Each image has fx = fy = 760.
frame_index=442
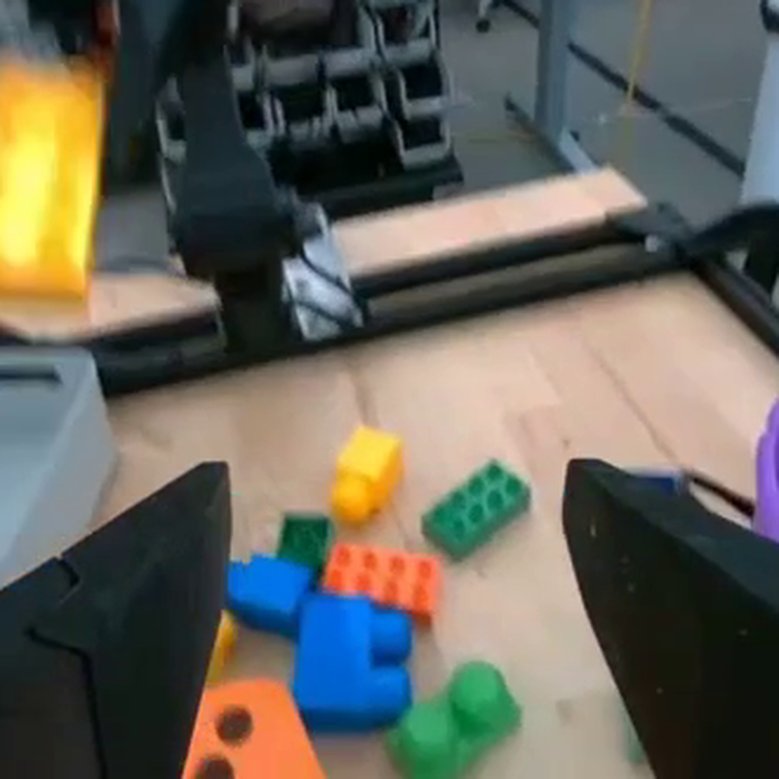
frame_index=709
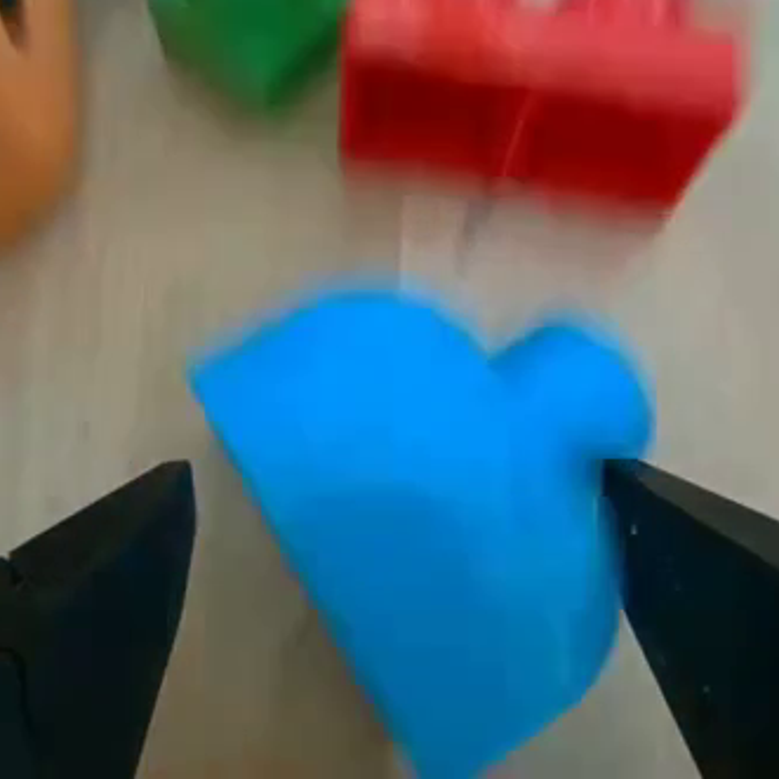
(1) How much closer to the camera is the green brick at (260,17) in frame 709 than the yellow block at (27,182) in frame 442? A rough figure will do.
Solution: 4 centimetres
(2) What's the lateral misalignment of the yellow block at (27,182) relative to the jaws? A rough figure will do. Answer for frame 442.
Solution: left 8 centimetres
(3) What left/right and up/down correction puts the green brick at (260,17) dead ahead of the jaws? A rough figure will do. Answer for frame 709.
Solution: left 2 centimetres, up 7 centimetres
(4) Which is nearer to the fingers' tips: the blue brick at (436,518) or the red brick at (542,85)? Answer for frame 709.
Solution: the blue brick
